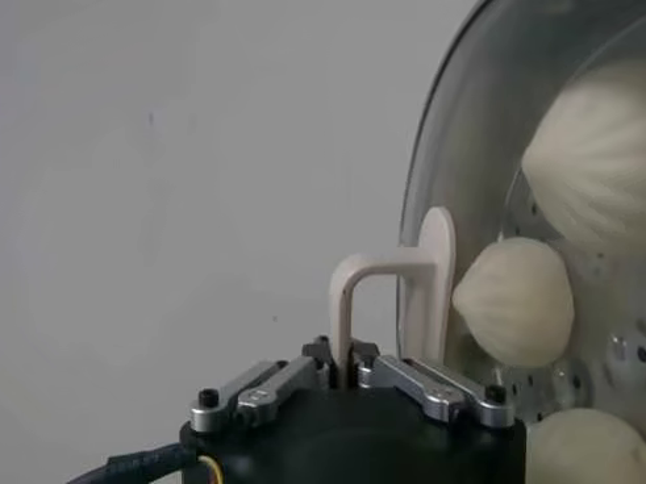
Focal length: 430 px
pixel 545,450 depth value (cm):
19.4
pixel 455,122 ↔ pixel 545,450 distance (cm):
17.4
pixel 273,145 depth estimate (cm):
48.5
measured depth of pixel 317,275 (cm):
51.2
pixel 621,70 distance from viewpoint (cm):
16.7
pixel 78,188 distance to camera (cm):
48.4
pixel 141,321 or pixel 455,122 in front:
pixel 455,122
